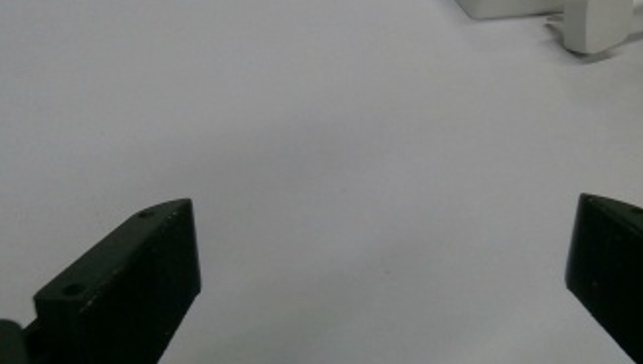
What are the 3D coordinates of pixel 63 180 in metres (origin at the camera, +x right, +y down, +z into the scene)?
(-0.100, -0.001, 0.169)

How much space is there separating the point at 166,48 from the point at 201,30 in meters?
0.02

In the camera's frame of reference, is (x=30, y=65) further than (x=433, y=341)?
Yes

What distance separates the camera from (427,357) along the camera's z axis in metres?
0.14

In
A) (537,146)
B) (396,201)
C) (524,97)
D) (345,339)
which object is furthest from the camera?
(524,97)

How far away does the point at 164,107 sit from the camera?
0.645ft

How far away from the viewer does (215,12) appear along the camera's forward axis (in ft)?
0.79

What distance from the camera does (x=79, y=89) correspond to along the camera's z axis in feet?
0.65

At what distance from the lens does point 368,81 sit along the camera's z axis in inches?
8.64

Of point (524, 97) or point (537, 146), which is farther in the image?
point (524, 97)

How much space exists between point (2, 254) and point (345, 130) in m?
0.14

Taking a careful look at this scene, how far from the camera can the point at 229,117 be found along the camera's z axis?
19.6 centimetres

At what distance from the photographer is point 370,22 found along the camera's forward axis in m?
0.25

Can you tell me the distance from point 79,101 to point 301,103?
9.9 cm

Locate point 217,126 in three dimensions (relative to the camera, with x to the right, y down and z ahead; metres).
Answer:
(-0.046, -0.024, 0.192)

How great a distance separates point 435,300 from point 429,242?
2.3cm

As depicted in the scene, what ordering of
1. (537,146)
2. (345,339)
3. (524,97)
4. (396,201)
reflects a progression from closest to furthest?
(345,339)
(396,201)
(537,146)
(524,97)

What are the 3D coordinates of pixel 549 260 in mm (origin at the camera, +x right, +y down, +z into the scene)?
(91, 31, 165)

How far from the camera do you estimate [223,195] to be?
0.17m

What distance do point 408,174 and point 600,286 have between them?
10.9 centimetres

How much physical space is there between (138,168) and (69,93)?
5.6 cm

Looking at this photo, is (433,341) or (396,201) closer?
(433,341)

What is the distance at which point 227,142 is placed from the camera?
18.7 cm
